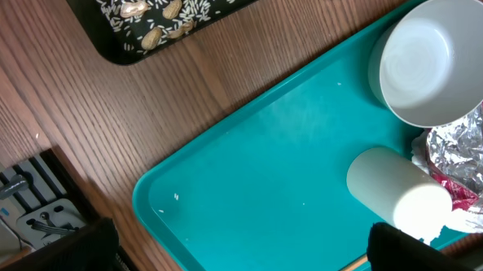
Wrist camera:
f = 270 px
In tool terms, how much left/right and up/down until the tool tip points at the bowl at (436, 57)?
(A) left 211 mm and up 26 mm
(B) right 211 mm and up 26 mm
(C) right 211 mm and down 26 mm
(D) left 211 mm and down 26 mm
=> (B)
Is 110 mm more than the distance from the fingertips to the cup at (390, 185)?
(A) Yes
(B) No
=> (B)
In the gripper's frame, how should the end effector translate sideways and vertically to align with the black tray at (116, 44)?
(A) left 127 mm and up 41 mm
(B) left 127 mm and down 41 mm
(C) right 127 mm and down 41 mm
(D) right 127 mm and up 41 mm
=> (A)
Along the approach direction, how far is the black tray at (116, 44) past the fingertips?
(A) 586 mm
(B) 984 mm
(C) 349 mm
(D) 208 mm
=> (D)
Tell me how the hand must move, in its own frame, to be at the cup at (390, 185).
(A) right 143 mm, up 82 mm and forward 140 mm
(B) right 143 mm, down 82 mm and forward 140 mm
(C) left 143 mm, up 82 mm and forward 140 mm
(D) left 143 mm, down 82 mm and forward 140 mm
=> (B)
